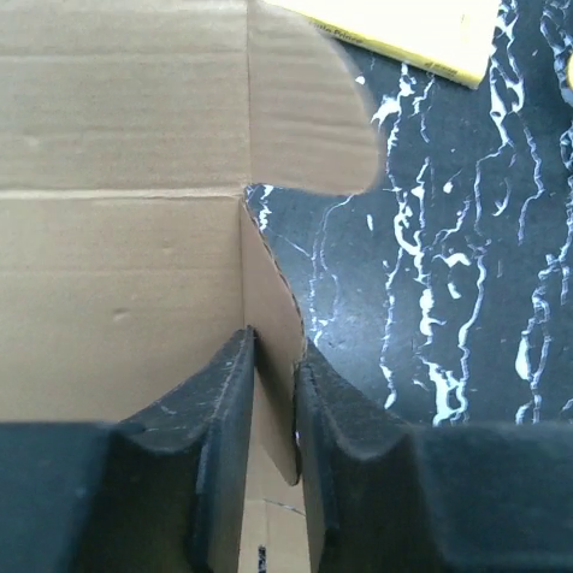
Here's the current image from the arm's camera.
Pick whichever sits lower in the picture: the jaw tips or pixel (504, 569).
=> Pixel (504, 569) is lower in the picture.
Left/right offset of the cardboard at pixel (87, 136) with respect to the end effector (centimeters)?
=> 10.6 cm to the left, approximately.
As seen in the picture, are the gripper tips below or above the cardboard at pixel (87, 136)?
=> The gripper tips appear below the cardboard at pixel (87, 136) in the picture.
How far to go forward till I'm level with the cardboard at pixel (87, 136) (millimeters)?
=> Still 151 mm.
